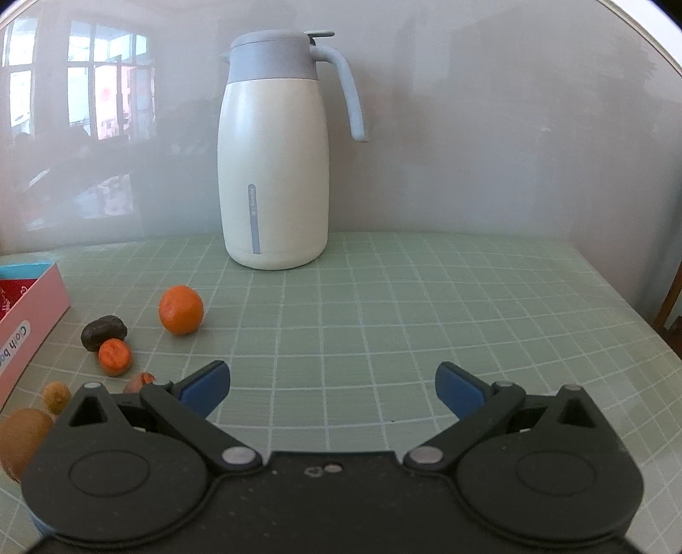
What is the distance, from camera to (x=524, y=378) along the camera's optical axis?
0.23 meters

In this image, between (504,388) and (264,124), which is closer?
(504,388)

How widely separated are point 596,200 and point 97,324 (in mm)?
795

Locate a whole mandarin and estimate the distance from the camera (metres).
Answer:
(181,315), 0.248 metres

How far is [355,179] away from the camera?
437mm

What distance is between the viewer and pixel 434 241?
0.45 m

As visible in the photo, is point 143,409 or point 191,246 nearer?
point 143,409

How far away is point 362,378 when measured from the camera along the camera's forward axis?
23.6 centimetres

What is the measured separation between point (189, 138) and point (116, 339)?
0.31 metres

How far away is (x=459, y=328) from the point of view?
28.5cm

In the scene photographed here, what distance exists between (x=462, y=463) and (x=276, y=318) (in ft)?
0.83

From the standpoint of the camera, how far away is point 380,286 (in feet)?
1.12

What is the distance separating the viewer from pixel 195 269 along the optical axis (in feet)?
1.19

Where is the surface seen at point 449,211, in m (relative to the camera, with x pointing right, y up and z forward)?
(0.180, 0.126, 0.469)

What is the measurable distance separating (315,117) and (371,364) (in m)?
0.25

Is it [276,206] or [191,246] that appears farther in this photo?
[191,246]

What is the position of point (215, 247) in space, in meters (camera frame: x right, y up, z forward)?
(-0.163, 0.059, 0.411)

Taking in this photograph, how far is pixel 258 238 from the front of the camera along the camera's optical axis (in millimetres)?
335

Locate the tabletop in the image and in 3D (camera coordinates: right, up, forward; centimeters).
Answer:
[426, 307], at (9.2, -1.7, 31.2)
